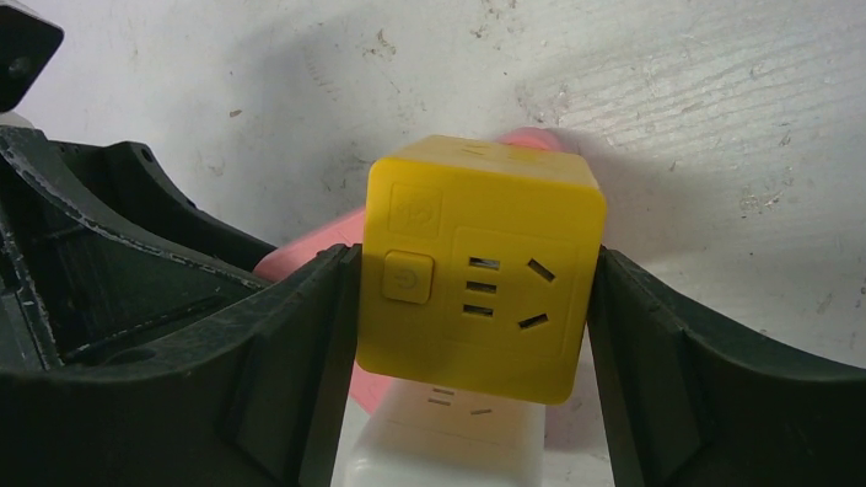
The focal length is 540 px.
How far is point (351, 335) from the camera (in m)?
0.132
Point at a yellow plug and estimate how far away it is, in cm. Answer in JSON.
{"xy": [483, 209], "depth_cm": 12.8}
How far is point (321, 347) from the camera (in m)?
0.108
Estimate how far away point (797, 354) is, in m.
0.075
